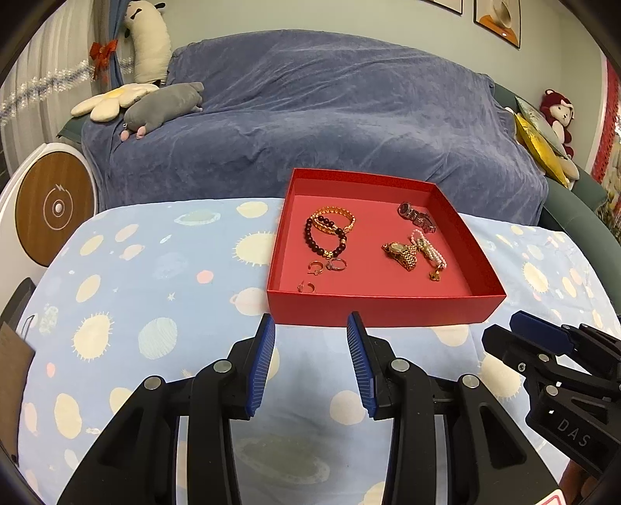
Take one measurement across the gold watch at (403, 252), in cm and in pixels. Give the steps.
True span ≈ 4.2 cm
Opposite edges: (390, 242), (417, 262)
Apparent span = √((417 - 390)² + (262 - 242)²) = 34 px
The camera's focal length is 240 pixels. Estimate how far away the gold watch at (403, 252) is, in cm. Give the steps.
Distance = focal length · true span / apparent span = 240 · 4.2 / 34 = 29.6 cm
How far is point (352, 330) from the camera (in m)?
0.109
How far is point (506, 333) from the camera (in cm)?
10.0
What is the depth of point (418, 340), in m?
0.210
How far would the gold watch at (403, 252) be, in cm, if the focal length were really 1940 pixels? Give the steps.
Distance = focal length · true span / apparent span = 1940 · 4.2 / 34 = 239.6 cm
